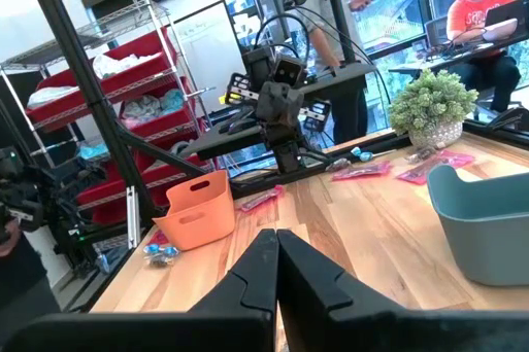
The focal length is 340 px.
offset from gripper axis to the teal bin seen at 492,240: 18.7 cm to the right, 8.1 cm down
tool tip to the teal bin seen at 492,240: 24.8 cm
